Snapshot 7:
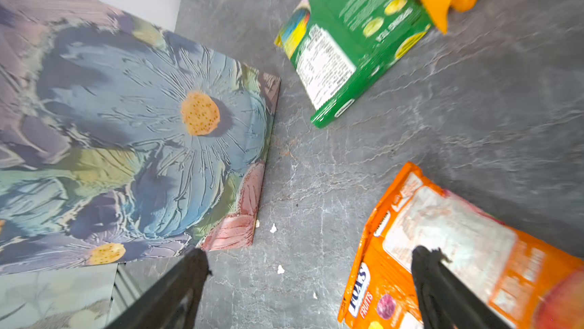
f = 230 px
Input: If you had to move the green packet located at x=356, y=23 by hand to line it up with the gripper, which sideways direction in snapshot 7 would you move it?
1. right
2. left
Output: 2. left
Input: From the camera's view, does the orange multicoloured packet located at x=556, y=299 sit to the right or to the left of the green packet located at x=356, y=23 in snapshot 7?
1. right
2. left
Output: 1. right
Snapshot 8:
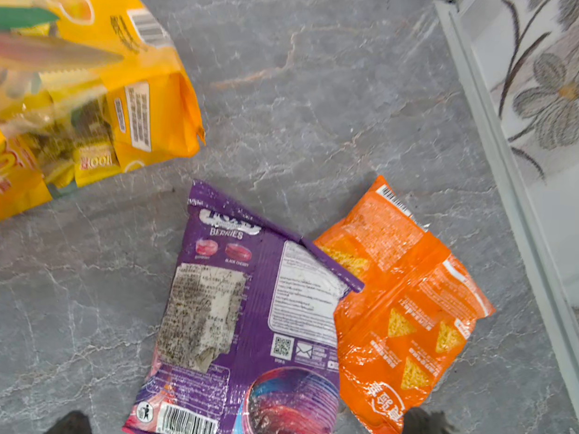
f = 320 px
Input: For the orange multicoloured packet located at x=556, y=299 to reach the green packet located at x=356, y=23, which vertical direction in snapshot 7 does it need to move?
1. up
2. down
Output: 1. up
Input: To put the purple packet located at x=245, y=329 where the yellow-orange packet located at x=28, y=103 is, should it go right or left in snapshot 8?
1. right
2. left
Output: 2. left
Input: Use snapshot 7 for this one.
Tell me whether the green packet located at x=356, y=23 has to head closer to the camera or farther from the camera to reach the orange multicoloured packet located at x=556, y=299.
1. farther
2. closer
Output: 2. closer
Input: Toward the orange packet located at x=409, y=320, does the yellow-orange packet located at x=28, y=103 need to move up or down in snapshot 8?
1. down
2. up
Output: 1. down
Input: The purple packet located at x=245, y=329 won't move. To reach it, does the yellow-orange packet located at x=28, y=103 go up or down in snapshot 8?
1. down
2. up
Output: 1. down
